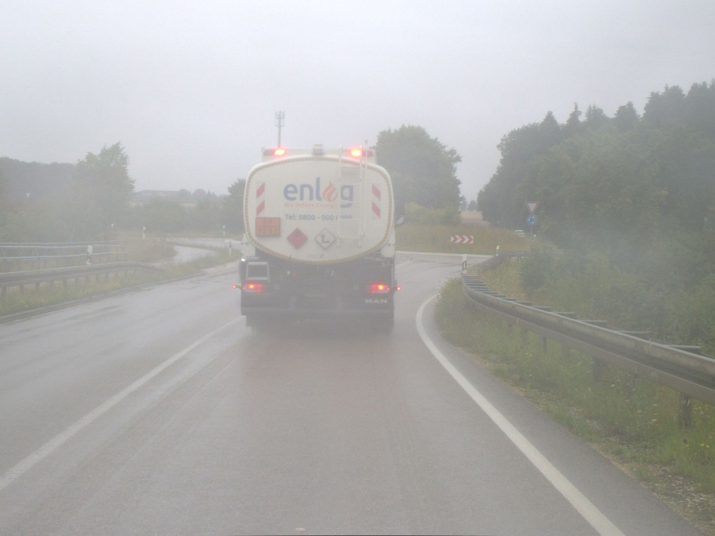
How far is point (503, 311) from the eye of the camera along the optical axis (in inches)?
932

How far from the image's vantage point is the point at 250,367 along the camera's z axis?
23.9m

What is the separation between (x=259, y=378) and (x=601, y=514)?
15670mm

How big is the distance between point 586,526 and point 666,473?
229 centimetres

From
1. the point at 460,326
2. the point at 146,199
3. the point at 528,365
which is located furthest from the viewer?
the point at 460,326

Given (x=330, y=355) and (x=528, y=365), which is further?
(x=330, y=355)

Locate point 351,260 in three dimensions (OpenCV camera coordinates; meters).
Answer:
(-0.10, -0.12, 24.03)

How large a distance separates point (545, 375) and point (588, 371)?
52 cm

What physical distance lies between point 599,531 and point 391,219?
16051 mm

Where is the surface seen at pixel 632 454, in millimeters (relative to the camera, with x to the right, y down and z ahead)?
(1983, 1332, 11053)

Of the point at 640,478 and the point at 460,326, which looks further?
the point at 460,326

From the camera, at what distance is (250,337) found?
78.9ft

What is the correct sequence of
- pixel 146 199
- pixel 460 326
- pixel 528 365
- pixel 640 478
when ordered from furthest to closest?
pixel 460 326 > pixel 146 199 > pixel 528 365 > pixel 640 478

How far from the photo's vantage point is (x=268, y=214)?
2408 cm

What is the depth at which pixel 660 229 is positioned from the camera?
46.2m

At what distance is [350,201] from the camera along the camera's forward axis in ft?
78.5

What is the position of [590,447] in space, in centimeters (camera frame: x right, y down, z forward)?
(173, 133, 1138)

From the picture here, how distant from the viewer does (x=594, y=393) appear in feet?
48.2

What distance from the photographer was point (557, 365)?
57.6 ft

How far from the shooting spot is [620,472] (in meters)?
10.2

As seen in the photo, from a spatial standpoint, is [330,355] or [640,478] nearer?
[640,478]

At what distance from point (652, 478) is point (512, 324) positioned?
46.4 feet

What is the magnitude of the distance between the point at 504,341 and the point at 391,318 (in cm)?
203
